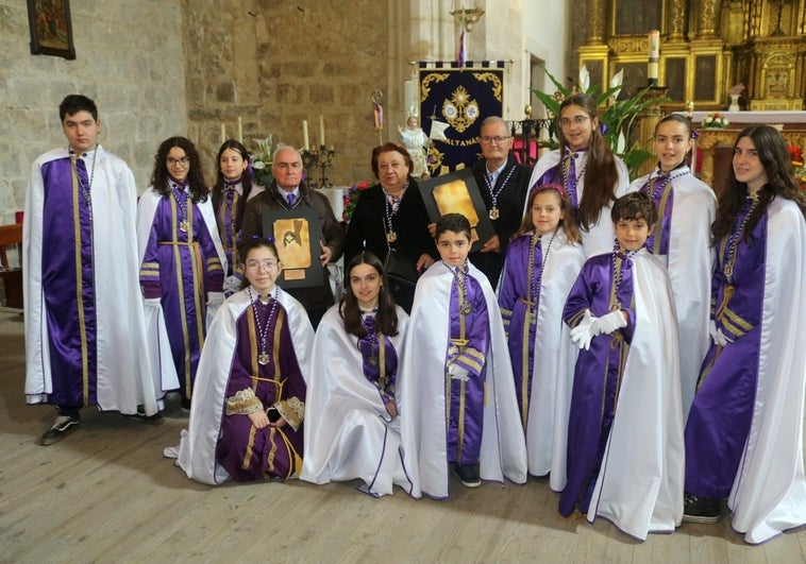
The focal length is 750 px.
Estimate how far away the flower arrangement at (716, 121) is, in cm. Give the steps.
Endpoints: (702, 120), (729, 122)
True size: about 27.0 cm
Size in pixels = sqrt((729 - 702)^2 + (122 - 120)^2) = 27 px
Distance = focal length * true size / size in pixels = 750 * 27.0 / 27 = 750.0 cm
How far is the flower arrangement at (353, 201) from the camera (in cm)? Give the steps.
Endpoints: (368, 181), (342, 221)
True size: about 33.4 cm
Size in pixels = sqrt((368 - 342)^2 + (221 - 181)^2) = 48 px
Distance = focal length * true size / size in pixels = 750 * 33.4 / 48 = 521.9 cm
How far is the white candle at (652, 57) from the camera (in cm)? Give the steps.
Endpoints: (654, 29), (652, 85)
True size: about 38.7 cm
Size in pixels = sqrt((654 - 652)^2 + (85 - 29)^2) = 56 px
Distance = focal length * true size / size in pixels = 750 * 38.7 / 56 = 518.3 cm
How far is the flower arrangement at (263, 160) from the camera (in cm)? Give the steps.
Endpoints: (269, 134), (262, 186)
True size: about 39.1 cm
Size in pixels = sqrt((269 - 262)^2 + (186 - 134)^2) = 52 px
Distance = focal length * true size / size in pixels = 750 * 39.1 / 52 = 563.9 cm
